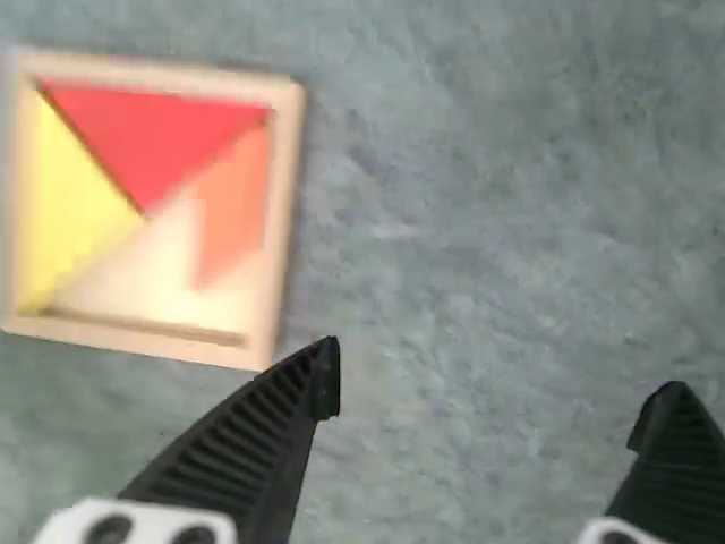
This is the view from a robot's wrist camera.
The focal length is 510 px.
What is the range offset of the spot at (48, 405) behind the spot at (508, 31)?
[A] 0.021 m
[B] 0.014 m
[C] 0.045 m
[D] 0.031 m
C
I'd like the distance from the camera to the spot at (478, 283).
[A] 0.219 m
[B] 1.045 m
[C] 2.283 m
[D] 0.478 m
A
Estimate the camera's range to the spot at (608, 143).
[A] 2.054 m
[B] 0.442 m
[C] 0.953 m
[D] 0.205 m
D
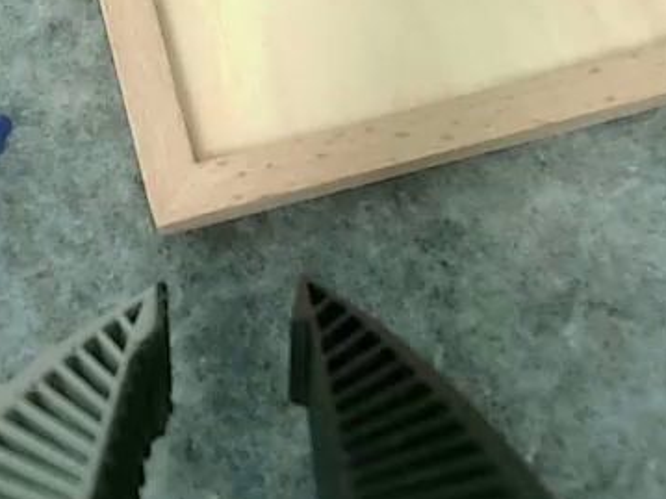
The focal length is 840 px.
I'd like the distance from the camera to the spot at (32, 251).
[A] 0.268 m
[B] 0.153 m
B
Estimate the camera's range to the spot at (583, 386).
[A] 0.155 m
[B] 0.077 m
A
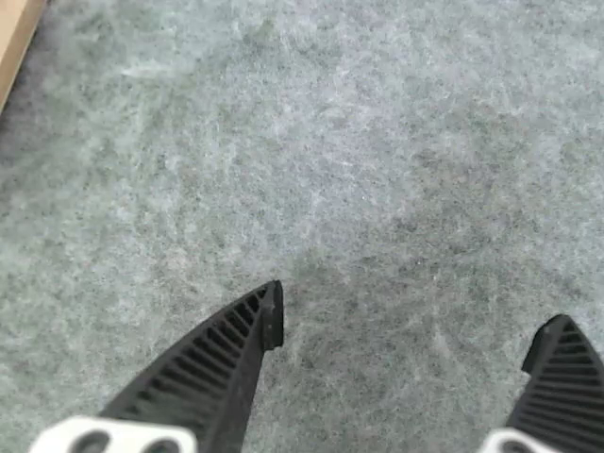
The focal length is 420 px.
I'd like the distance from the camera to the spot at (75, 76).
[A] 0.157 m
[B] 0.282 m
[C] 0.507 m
A
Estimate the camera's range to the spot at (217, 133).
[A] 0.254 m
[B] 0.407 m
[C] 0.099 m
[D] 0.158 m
D
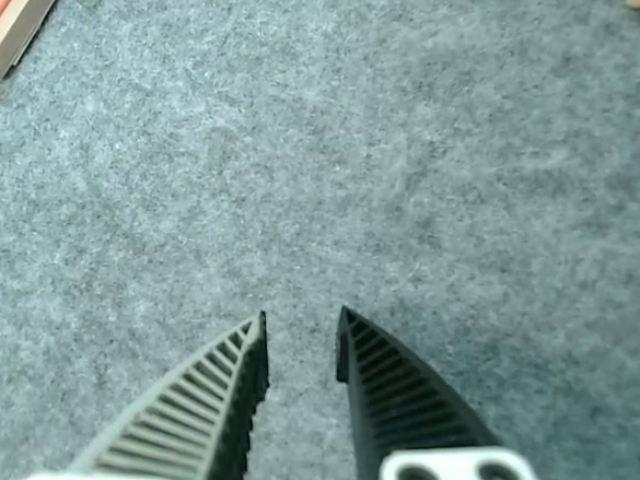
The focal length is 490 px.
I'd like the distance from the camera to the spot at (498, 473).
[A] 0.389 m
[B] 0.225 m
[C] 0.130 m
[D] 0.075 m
D
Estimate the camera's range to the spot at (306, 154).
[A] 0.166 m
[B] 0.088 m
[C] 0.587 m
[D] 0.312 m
A
